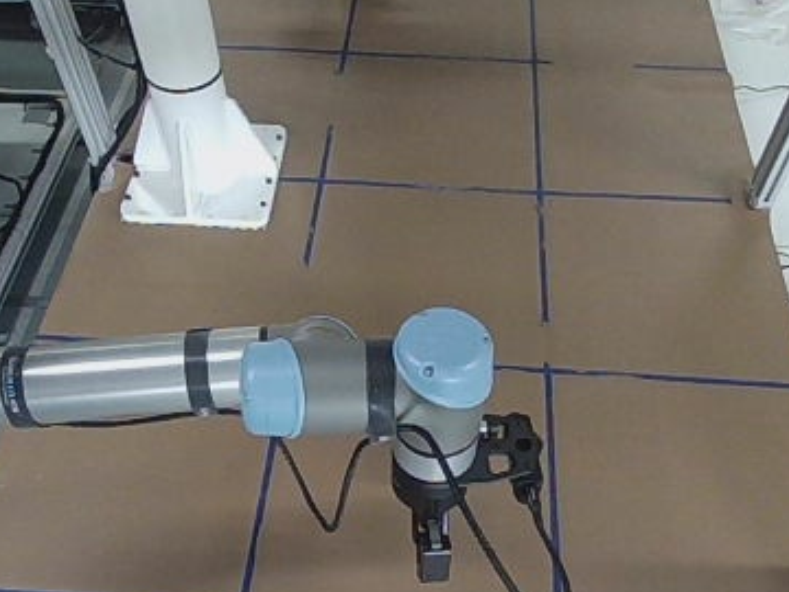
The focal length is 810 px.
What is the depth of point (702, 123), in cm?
157.7
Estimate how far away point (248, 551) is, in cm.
106.9
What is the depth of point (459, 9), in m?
1.81
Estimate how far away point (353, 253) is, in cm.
137.9
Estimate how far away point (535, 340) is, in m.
1.27
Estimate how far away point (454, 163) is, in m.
1.51
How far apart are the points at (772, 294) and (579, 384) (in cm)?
38.3
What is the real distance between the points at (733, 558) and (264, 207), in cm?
93.3
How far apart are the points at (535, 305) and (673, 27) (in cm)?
89.4
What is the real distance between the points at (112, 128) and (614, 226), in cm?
89.4
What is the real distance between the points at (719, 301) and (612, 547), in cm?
49.0
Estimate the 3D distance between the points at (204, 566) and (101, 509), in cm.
17.2
